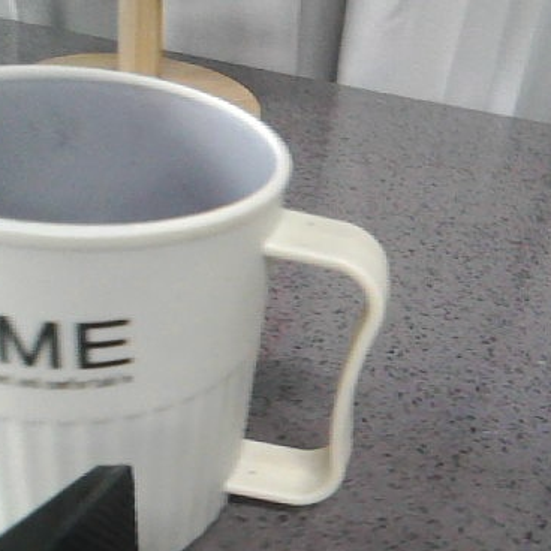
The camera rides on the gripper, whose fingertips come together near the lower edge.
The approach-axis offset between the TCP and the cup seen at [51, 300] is 2.1 cm.
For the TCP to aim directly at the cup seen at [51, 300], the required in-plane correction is 5.4 cm left and 3.4 cm up.
